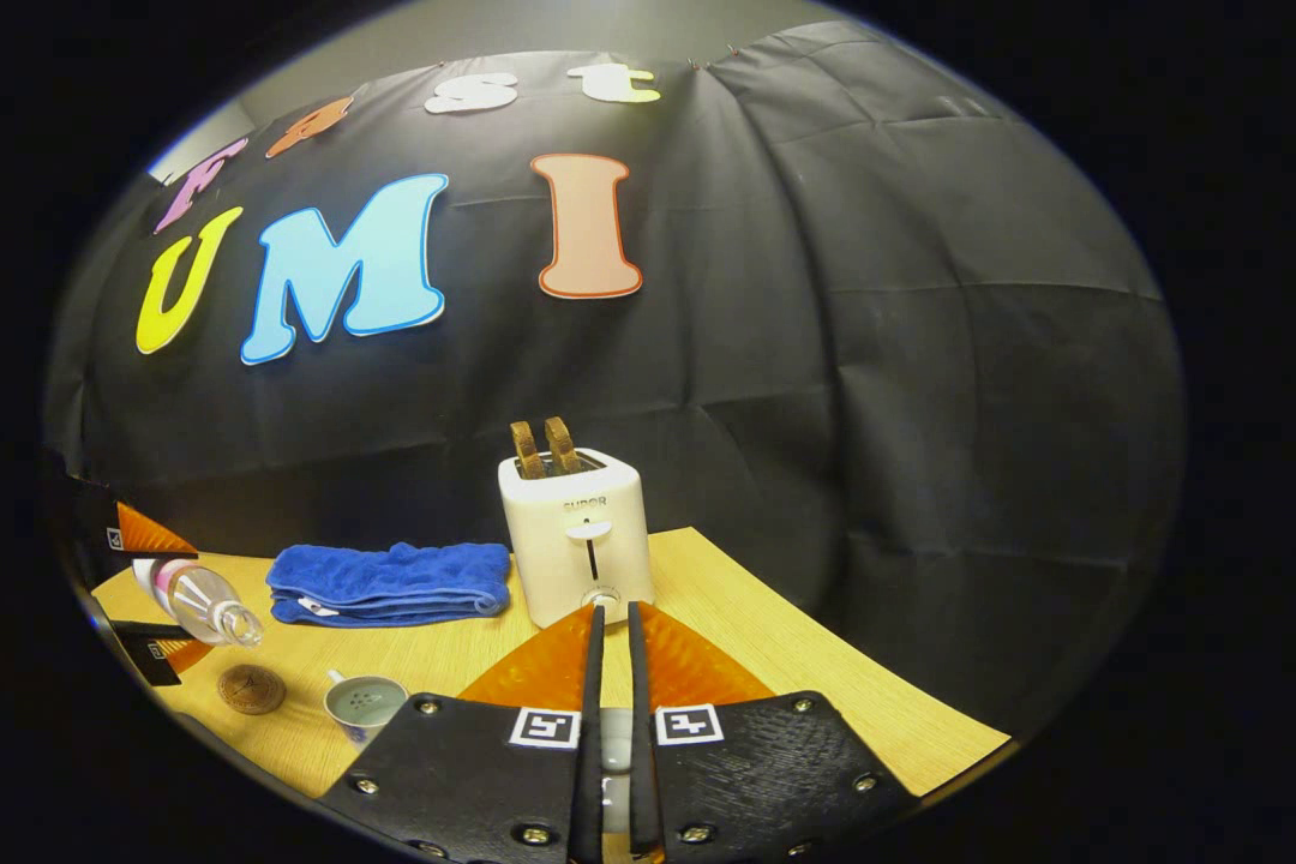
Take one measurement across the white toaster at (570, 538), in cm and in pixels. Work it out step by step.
True span ≈ 12.0 cm
Edge pixels: (512, 548), (646, 527)
Span in pixels = √((646 − 512)² + (548 − 527)²) = 136 px
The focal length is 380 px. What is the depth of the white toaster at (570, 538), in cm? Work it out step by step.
Distance from the camera = focal length × true span ÷ span in pixels = 380 × 12.0 ÷ 136 = 33.5 cm
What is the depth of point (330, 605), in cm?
31.5
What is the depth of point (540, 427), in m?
0.542
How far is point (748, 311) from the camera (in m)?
0.541
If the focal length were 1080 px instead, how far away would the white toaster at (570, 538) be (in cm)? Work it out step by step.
Distance from the camera = focal length × true span ÷ span in pixels = 1080 × 12.0 ÷ 136 = 95.3 cm
